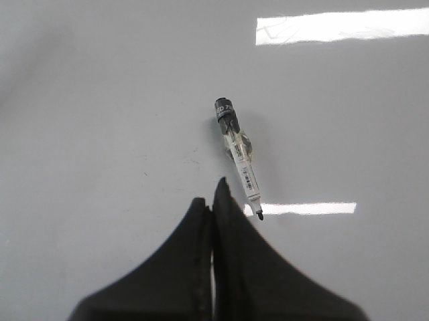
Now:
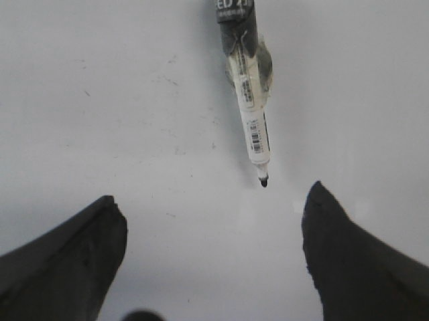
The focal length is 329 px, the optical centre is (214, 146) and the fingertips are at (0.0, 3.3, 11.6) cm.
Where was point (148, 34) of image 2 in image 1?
[182, 138]
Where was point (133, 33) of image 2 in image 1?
[174, 138]
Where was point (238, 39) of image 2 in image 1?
[228, 124]
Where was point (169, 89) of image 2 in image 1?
[194, 167]
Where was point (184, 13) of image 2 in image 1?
[201, 126]
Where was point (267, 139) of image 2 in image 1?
[256, 182]
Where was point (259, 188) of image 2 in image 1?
[258, 221]
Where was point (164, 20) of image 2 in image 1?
[190, 130]
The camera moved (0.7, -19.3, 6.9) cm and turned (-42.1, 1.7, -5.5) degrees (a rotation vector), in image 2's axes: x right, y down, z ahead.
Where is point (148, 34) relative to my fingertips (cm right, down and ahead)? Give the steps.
In image 1: (182, 138)
Lens distortion: small
Without the rotation = (182, 138) rotated by (42.1, -1.7, 5.5) degrees = (174, -172)
Parallax in y = -172 - 34 = -206 px
Pixels from centre = -172 - 146 = -318 px
Depth = (focal length * move down - pixels from centre * move ahead) / parallax = (329 * (-19.3) - (-318) * 6.9) / (-206) = (-6349.7 - (-2194.2)) / (-206) = -4155.5 / (-206) = 20.2 cm
Right of the camera = (x - centre x) * depth / focal length = (148 - 214) * 20.2 / 329 = -4.1 cm
Down from the camera = (y - centre y) * depth / focal length = (34 - 146) * 20.2 / 329 = -6.9 cm
From the fingertips = (right, down, depth) - fingertips = (-4.1, -6.9, 20.2) - (0.0, 3.3, 11.6) = (-4.1, -10.2, 8.6) cm
Between the fingers? no
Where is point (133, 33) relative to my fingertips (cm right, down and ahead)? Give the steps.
In image 1: (174, 138)
Lens distortion: small
Without the rotation = (174, 138) rotated by (42.1, -1.7, 5.5) degrees = (163, -174)
Parallax in y = -174 - 33 = -207 px
Pixels from centre = -174 - 146 = -320 px
Depth = (focal length * move down - pixels from centre * move ahead) / parallax = (329 * (-19.3) - (-320) * 6.9) / (-207) = (-6349.7 - (-2208)) / (-207) = -4141.7 / (-207) = 20.0 cm
Right of the camera = (x - centre x) * depth / focal length = (133 - 214) * 20.0 / 329 = -4.9 cm
Down from the camera = (y - centre y) * depth / focal length = (33 - 146) * 20.0 / 329 = -6.9 cm
From the fingertips = (right, down, depth) - fingertips = (-4.9, -6.9, 20.0) - (0.0, 3.3, 11.6) = (-4.9, -10.2, 8.4) cm
Between the fingers? no
